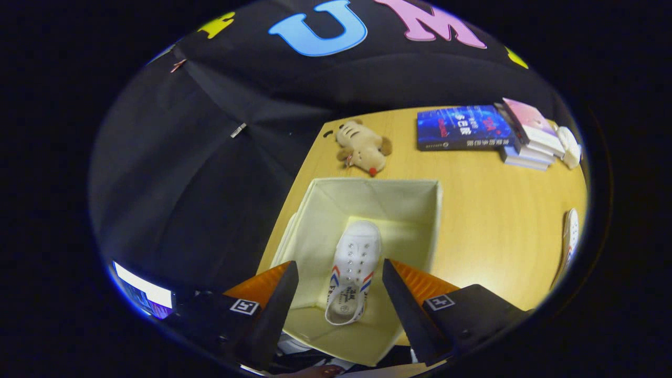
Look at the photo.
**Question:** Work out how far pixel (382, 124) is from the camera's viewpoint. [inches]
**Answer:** Approximately 22.4 inches.

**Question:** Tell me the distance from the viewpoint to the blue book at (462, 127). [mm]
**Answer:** About 324 millimeters.

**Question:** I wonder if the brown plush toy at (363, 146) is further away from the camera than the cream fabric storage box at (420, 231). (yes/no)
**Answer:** yes

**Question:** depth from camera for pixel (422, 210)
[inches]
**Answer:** Roughly 9.8 inches from the viewpoint.

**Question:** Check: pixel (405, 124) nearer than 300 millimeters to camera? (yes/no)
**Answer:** no

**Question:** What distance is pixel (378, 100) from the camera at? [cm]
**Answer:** I'd estimate 59.5 centimeters.

